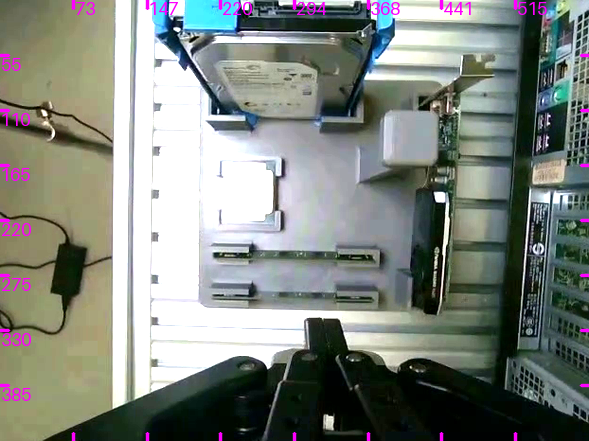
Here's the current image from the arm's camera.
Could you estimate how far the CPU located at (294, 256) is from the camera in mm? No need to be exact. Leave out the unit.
335
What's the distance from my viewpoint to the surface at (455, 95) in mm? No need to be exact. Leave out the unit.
251
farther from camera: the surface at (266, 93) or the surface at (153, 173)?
surface at (153, 173)
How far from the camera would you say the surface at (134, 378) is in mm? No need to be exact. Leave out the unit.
355
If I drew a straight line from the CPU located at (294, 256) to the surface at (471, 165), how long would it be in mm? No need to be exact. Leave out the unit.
182
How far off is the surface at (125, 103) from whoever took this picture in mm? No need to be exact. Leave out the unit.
343
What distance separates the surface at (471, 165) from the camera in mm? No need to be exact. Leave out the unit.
341
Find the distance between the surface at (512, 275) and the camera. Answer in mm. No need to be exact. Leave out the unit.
324
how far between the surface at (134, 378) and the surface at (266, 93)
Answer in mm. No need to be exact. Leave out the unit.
292
